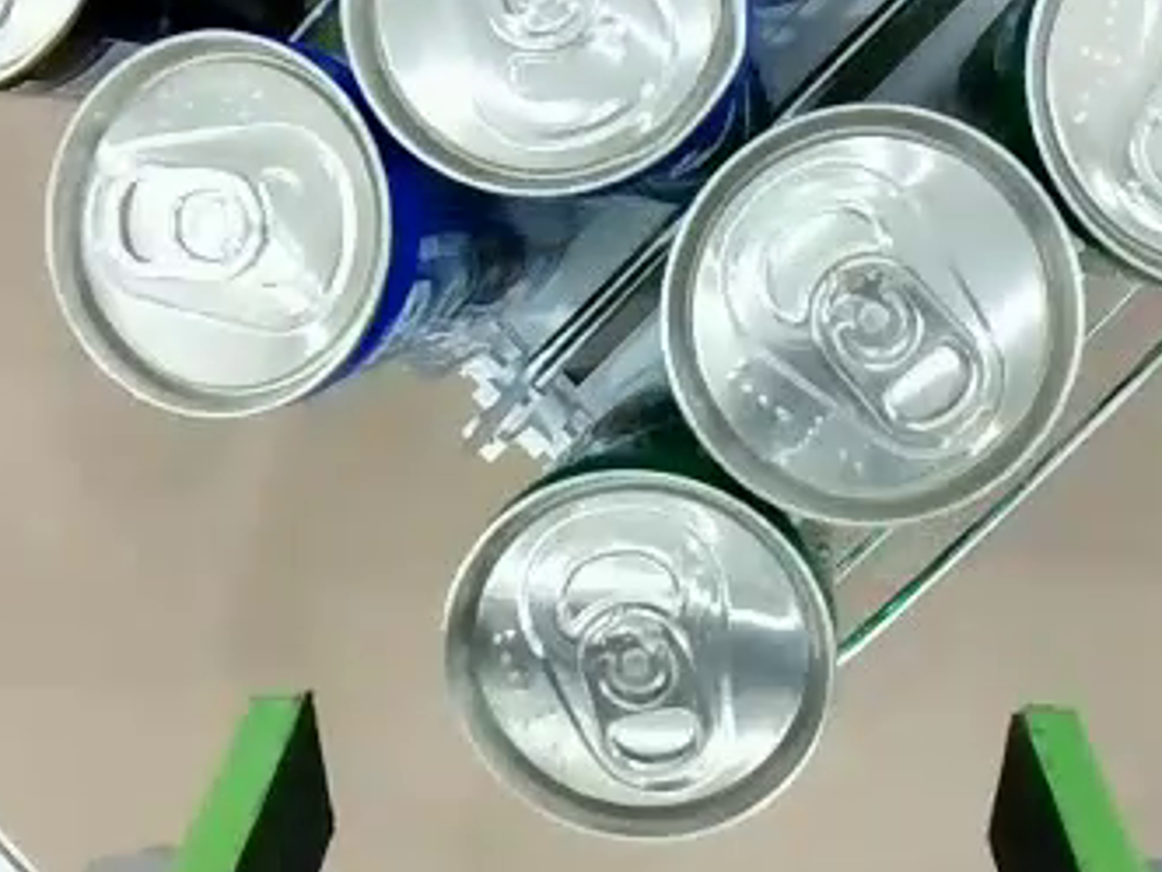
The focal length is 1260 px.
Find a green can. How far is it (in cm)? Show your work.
Pixel: (635, 614)
Opposite edges: (510, 509), (779, 785)
Size in the image = √((779 - 510)² + (785 - 509)²) = 385 px
True size ≈ 5.2 cm
Depth = focal length × true size / size in the image = 1260 × 5.2 / 385 = 17.0 cm
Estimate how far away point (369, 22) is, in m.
0.152
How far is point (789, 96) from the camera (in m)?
0.281
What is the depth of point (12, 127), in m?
0.314
